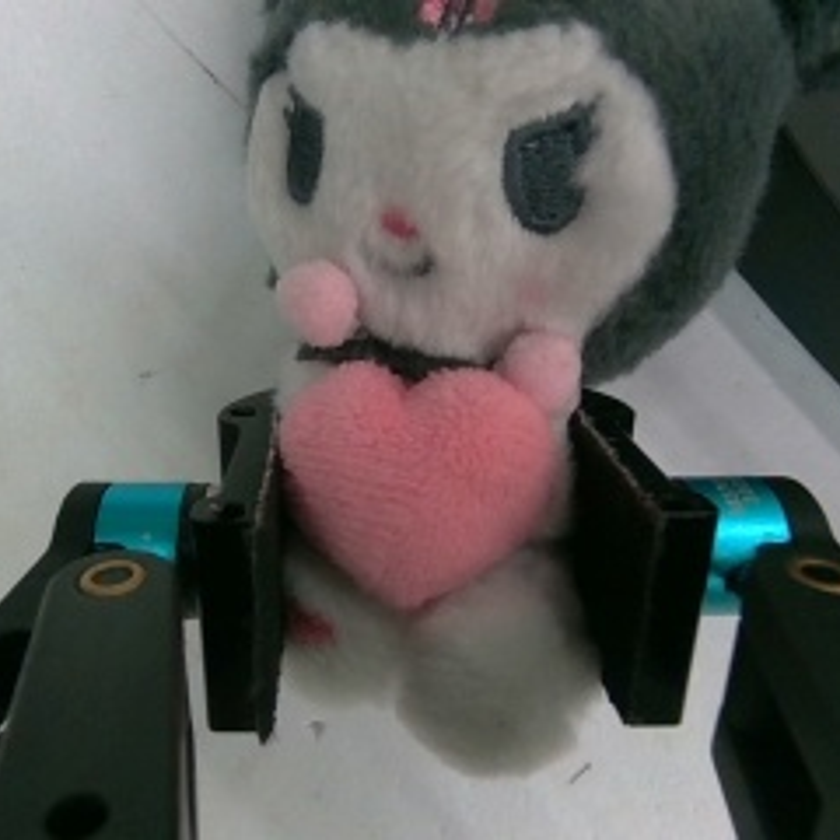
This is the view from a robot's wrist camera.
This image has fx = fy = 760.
How wide do my fingers need to spread to hold the pink heart at <425, 463>? Answer: 0.028 m
What depth would a depth sensor at the camera report for the plush doll at <512, 148>? Answer: 0.074 m
how far is the plush doll at <512, 148> from the pink heart at <425, 463> in real life Answer: 0.033 m
